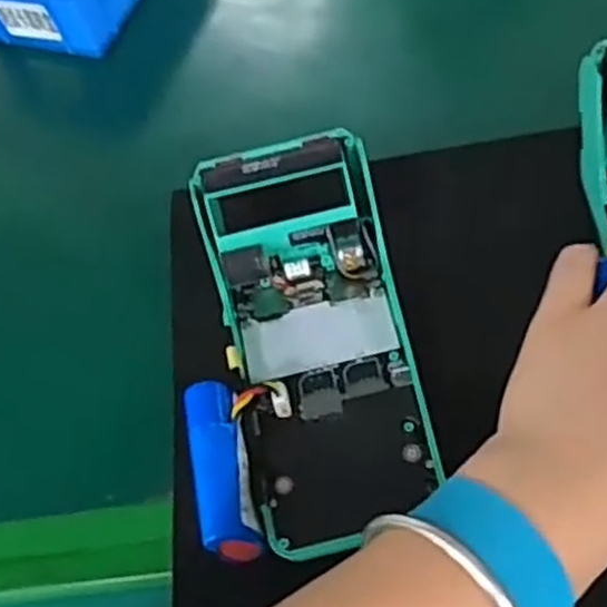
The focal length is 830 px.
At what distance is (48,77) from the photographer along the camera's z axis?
54.5 cm

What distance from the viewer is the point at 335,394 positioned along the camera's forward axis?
1.149 ft

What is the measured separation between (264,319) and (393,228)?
0.07 meters

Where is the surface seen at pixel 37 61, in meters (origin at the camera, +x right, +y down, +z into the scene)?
(-0.167, -0.151, 0.549)

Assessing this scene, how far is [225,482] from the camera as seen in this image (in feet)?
1.03

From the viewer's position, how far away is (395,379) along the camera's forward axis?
13.74 inches

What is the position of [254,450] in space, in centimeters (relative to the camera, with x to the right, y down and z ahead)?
(-1.9, 6.0, 33.3)

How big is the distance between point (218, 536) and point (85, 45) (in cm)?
32.8

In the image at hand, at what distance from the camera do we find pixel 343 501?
1.060 ft

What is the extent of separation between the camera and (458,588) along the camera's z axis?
0.24 metres

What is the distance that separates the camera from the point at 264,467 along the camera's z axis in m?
0.33

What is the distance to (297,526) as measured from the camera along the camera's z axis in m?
0.32

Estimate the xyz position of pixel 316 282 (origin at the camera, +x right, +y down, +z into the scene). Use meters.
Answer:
(0.007, -0.009, 0.382)

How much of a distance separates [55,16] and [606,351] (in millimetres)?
373

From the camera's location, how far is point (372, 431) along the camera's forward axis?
0.34 metres
